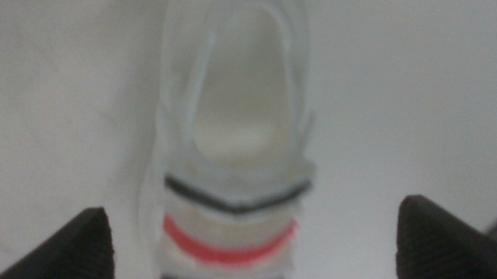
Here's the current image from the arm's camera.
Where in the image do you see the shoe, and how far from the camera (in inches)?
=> [236, 128], 6 inches
